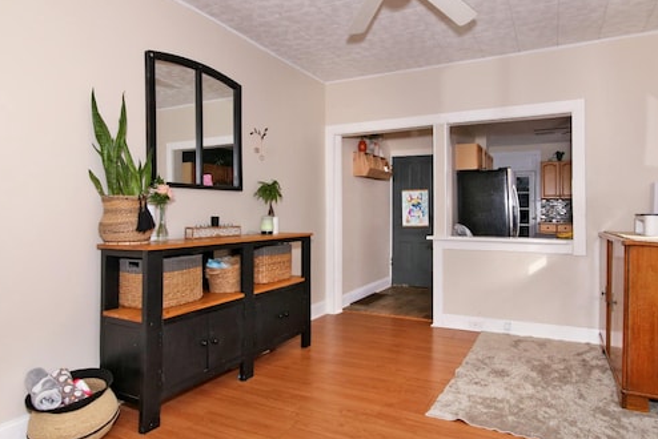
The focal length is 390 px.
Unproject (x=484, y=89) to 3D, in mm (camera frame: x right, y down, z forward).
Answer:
(1477, -1231, 3555)

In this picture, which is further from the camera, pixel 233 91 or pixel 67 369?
pixel 233 91

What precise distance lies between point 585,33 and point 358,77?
7.00 feet

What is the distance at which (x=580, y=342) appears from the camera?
125 inches

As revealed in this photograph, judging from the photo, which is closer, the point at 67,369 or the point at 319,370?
the point at 67,369

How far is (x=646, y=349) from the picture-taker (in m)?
1.99

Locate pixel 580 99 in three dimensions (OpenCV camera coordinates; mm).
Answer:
(2178, -1045, 3176)

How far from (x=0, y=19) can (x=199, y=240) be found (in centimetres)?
141

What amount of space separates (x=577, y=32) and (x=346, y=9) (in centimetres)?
189

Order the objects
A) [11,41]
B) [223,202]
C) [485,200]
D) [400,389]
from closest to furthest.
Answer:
[11,41], [400,389], [223,202], [485,200]

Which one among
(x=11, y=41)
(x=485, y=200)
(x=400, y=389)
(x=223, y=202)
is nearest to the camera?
(x=11, y=41)

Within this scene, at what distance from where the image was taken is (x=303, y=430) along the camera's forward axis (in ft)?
6.74

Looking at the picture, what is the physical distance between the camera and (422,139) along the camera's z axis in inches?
221

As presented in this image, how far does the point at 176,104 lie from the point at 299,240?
4.39 feet

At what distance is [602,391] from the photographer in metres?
2.28

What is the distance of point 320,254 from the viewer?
14.2 ft

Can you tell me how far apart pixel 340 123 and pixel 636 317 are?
3231mm

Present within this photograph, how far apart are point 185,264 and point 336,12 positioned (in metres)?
2.03

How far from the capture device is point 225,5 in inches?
111

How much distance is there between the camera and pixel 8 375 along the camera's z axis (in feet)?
6.58

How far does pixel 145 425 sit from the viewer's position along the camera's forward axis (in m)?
2.07

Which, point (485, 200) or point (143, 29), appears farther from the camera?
point (485, 200)

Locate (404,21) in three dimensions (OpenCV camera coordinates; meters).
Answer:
(0.58, -1.51, 2.91)
